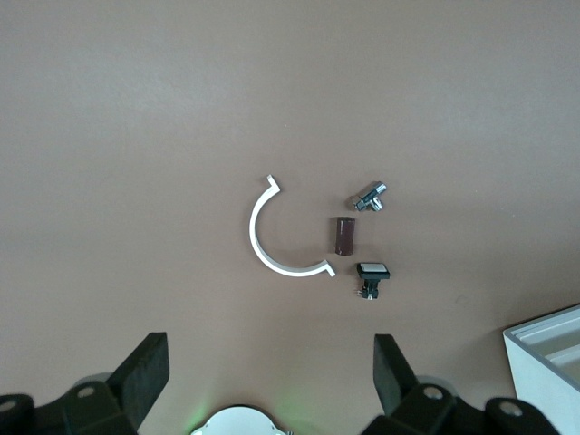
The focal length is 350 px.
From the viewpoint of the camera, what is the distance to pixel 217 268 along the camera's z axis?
1.988 ft

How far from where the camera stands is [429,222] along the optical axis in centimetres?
60.9

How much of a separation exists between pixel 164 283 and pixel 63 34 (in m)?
0.41

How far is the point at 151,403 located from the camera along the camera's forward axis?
0.440ft

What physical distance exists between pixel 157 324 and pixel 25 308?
0.737 feet

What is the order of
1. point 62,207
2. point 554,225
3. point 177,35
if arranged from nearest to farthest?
point 177,35 → point 62,207 → point 554,225

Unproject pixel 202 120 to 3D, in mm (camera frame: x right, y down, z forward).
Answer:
(-142, -159, 551)

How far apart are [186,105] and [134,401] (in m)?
0.50

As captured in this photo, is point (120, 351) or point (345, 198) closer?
point (345, 198)

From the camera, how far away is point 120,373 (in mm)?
118

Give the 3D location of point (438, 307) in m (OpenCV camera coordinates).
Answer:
(0.268, 0.159, 0.646)

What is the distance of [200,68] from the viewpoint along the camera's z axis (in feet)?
1.75

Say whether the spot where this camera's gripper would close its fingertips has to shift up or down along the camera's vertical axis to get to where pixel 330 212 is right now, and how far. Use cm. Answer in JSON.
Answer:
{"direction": "up", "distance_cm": 7.7}

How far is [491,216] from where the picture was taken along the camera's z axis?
0.61 metres

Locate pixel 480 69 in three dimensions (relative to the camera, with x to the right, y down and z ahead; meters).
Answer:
(0.300, -0.243, 0.556)

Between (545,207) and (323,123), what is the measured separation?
420 millimetres

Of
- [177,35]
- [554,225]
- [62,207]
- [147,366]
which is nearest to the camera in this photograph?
[147,366]

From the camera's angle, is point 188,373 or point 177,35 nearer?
point 177,35

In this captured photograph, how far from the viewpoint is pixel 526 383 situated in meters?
0.62

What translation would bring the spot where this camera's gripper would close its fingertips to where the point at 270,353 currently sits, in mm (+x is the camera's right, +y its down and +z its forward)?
(-31, 183, 484)

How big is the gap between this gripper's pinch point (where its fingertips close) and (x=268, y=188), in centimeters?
43.3

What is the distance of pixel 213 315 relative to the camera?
625mm

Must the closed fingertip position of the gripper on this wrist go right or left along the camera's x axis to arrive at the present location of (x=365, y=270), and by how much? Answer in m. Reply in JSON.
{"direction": "right", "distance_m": 0.134}

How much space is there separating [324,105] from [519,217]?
1.300ft

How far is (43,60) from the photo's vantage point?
520mm

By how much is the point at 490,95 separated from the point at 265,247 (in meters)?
0.45

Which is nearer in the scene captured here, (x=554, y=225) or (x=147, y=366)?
(x=147, y=366)
